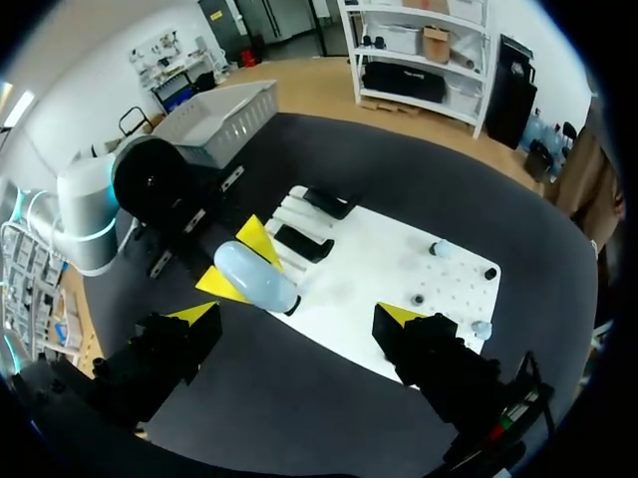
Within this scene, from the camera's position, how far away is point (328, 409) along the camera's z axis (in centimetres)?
15.3

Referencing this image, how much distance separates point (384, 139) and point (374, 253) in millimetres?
210

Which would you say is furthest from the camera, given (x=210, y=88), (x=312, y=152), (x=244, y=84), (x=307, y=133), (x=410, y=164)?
(x=210, y=88)

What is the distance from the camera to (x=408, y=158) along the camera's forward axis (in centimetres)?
28.2

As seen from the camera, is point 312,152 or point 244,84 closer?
point 312,152

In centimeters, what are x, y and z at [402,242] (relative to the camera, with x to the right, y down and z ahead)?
(10.7, 1.1, 21.7)

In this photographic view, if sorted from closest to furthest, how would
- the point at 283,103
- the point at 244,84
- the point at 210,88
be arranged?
the point at 244,84, the point at 283,103, the point at 210,88

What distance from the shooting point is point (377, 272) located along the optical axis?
208 millimetres

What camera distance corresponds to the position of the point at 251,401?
17.0 cm

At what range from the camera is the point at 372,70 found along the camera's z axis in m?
1.379

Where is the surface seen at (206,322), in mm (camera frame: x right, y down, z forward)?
(-46, 42, 85)

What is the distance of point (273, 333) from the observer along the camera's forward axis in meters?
0.206

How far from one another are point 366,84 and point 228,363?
6.889ft

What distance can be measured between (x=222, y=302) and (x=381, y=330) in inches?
7.93

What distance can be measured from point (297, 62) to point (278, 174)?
384.4 cm

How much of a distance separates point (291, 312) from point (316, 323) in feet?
0.093

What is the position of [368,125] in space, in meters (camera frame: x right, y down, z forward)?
(0.116, -0.196, 0.341)

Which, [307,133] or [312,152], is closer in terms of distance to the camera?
[312,152]

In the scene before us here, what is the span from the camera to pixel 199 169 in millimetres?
389

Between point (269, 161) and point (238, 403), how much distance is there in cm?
35.7

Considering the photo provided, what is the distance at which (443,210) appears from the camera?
0.750 ft

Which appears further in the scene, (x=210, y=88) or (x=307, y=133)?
(x=210, y=88)

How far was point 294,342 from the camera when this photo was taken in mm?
197
